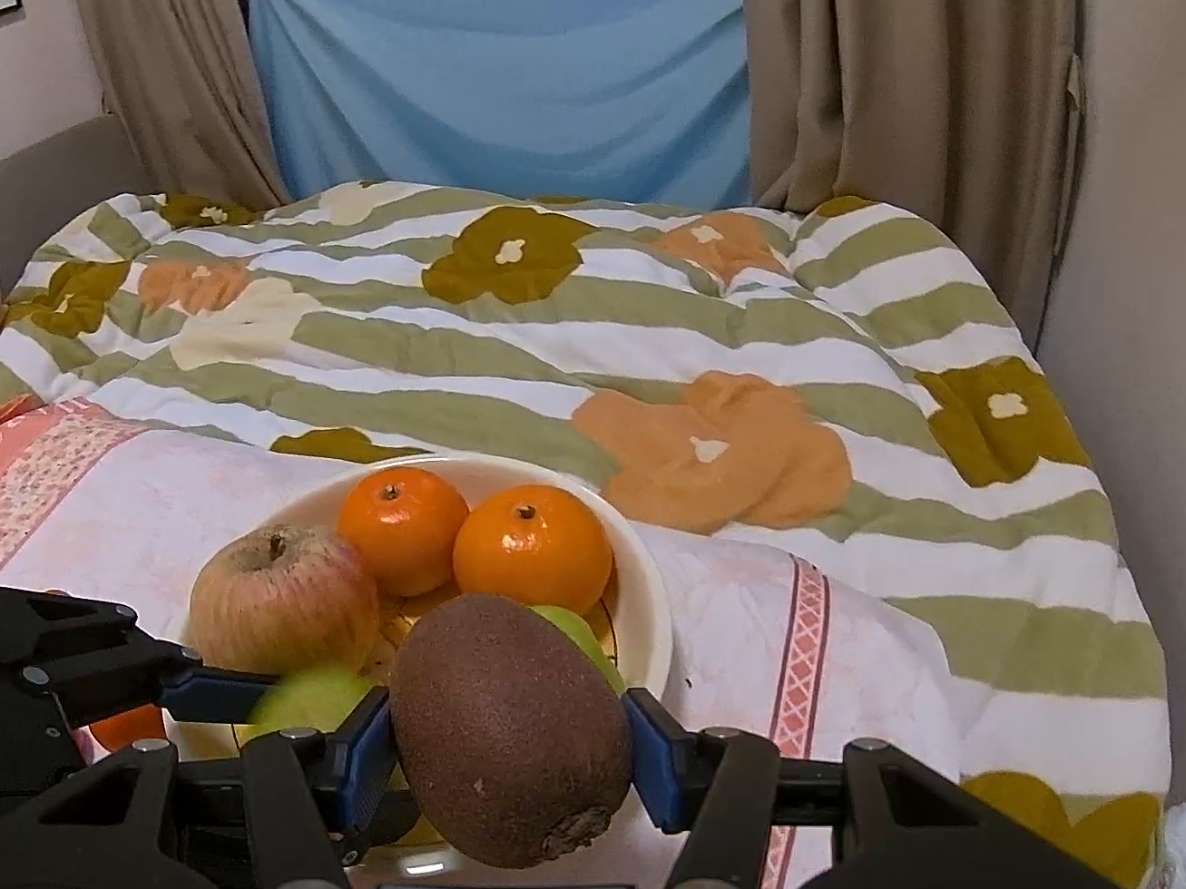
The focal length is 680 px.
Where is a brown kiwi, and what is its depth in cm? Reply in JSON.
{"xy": [512, 734], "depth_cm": 11.5}
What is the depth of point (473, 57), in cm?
119.2
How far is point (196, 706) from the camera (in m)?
0.190
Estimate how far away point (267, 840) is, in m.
0.069
